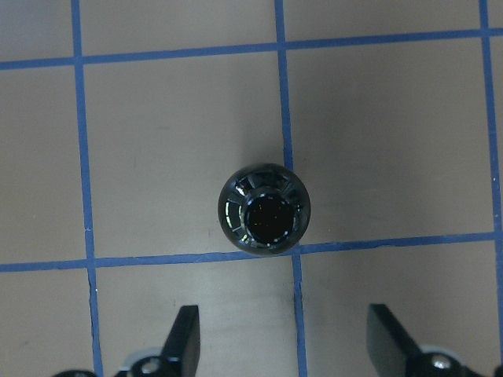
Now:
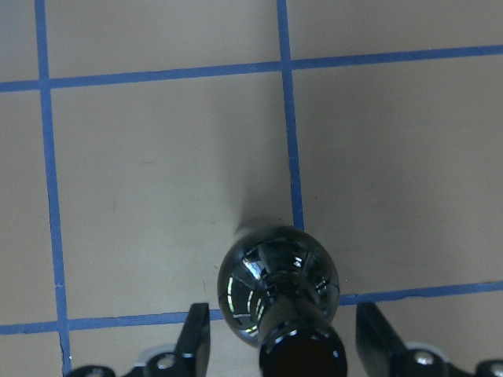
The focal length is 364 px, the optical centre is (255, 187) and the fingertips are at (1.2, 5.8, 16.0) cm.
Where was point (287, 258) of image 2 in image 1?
[271, 184]
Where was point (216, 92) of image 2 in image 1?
[221, 68]
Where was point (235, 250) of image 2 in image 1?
[230, 181]
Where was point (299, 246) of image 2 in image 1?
[283, 177]
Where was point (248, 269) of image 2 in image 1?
[240, 193]
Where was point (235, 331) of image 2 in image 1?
[234, 243]
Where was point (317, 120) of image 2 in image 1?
[306, 93]
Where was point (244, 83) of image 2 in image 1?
[245, 61]
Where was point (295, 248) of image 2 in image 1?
[279, 178]
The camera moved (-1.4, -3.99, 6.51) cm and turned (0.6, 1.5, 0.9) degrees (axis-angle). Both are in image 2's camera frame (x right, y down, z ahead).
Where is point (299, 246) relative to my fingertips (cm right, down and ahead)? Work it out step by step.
In image 1: (283, 177)
Lens distortion: small
Corrected for the turn = (283, 177) rotated by (-0.6, -1.5, -0.9) degrees = (273, 180)
Parallax in y = 180 - 246 = -66 px
Pixels from centre = 180 - 187 = -7 px
Depth = (focal length · move down - pixels from centre · move ahead) / parallax = (364 · (-3.99) - (-7) · 6.51) / (-66) = (-1452.36 - (-45.57)) / (-66) = -1406.79 / (-66) = 21.3 cm
Right of the camera = (x - centre x) · depth / focal length = (299 - 255) · 21.3 / 364 = 2.6 cm
Down from the camera = (y - centre y) · depth / focal length = (246 - 187) · 21.3 / 364 = 3.5 cm
From the fingertips = (right, down, depth) - fingertips = (2.6, 3.5, 21.3) - (1.2, 5.8, 16.0) = (1.4, -2.3, 5.3) cm
Between the fingers? no
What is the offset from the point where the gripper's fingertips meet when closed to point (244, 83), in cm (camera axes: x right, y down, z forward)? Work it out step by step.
In image 1: (245, 61)
Lens distortion: small
Corrected for the turn = (245, 61) rotated by (-0.6, -1.5, -0.9) degrees = (234, 65)
Parallax in y = 65 - 83 = -18 px
Pixels from centre = 65 - 187 = -122 px
Depth = (focal length · move down - pixels from centre · move ahead) / parallax = (364 · (-3.99) - (-122) · 6.51) / (-18) = (-1452.36 - (-794.22)) / (-18) = -658.14 / (-18) = 36.6 cm
Right of the camera = (x - centre x) · depth / focal length = (244 - 255) · 36.6 / 364 = -1.1 cm
Down from the camera = (y - centre y) · depth / focal length = (83 - 187) · 36.6 / 364 = -10.5 cm
From the fingertips = (right, down, depth) - fingertips = (-1.1, -10.5, 36.6) - (1.2, 5.8, 16.0) = (-2.3, -16.3, 20.6) cm
Between the fingers? no
